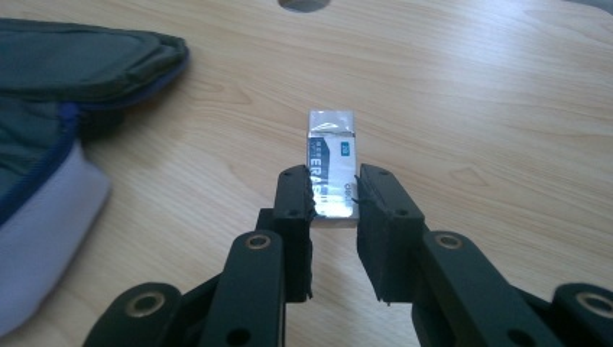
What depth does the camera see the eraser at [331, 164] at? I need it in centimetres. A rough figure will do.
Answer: roughly 11 cm
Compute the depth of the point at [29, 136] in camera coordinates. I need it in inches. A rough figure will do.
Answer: roughly 7 in
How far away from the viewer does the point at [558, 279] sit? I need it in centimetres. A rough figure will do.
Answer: roughly 15 cm
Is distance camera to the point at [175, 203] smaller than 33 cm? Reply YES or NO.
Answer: YES
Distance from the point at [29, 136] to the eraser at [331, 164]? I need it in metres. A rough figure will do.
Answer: roughly 0.19 m
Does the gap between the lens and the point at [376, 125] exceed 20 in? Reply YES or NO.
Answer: NO
